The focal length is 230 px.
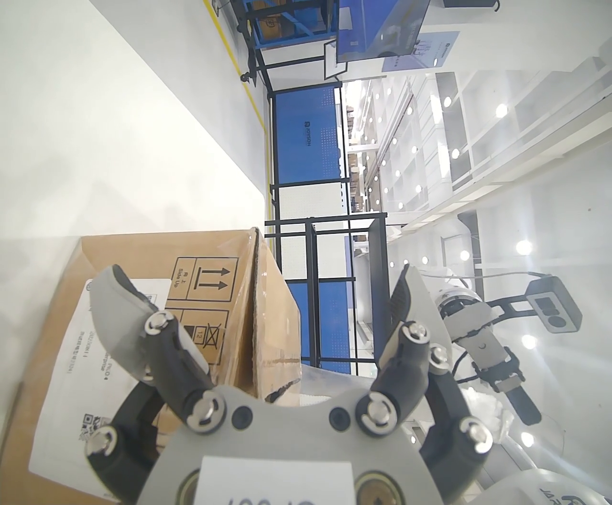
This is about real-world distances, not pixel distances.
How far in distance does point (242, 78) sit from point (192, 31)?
2.999 feet

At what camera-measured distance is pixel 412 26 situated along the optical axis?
6.569 ft

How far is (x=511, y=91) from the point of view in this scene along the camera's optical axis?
3267 millimetres

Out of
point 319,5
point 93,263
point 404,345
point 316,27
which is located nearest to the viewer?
point 404,345

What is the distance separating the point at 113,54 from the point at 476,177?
5.23m

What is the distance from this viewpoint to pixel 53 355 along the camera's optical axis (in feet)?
0.48

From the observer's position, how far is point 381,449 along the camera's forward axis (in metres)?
0.05

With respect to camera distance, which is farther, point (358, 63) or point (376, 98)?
point (376, 98)

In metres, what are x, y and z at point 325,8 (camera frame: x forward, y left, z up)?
(1.926, -0.297, 2.251)

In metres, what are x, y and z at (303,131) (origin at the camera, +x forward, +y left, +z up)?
(3.289, -0.162, 1.818)

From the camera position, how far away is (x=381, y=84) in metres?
4.19

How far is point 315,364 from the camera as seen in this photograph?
108.4 centimetres

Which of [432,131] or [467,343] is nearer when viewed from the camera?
[467,343]

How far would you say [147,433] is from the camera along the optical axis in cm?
7.3

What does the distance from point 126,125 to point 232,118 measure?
2.22 metres

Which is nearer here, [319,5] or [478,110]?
[319,5]

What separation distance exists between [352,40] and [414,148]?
132.46 inches

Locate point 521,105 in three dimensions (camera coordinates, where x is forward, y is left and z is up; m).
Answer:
(3.203, -3.550, 2.333)

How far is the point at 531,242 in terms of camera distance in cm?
351.7

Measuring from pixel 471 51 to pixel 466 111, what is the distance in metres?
1.20

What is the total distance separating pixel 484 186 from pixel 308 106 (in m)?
3.25

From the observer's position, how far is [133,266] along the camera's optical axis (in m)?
0.17

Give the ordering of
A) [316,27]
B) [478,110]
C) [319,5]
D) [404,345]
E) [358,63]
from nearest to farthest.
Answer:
[404,345]
[319,5]
[316,27]
[358,63]
[478,110]
